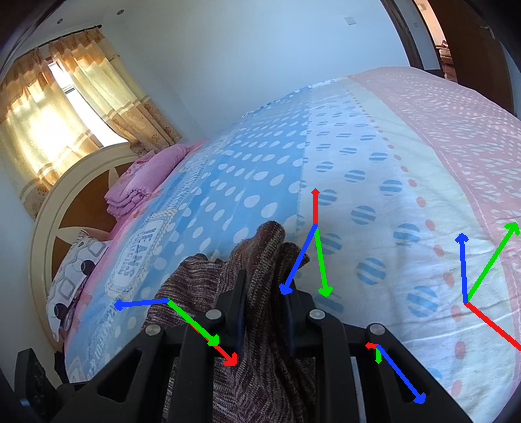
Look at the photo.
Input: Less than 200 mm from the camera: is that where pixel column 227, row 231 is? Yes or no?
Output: No.
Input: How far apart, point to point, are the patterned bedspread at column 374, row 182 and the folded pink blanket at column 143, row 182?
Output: 1075 mm or so.
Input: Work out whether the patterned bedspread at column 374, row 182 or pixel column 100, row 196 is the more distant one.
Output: The farther one is pixel column 100, row 196.
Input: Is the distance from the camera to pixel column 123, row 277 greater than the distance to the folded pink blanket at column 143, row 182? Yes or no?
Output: No.
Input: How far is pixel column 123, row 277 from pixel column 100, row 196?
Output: Roughly 965 mm.
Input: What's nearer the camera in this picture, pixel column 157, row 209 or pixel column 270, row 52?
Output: It looks like pixel column 157, row 209 is nearer.
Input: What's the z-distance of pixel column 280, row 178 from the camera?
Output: I'd estimate 346 mm.
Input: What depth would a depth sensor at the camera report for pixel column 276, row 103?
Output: 988 mm, roughly.
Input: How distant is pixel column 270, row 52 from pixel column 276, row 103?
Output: 1002 mm or so.
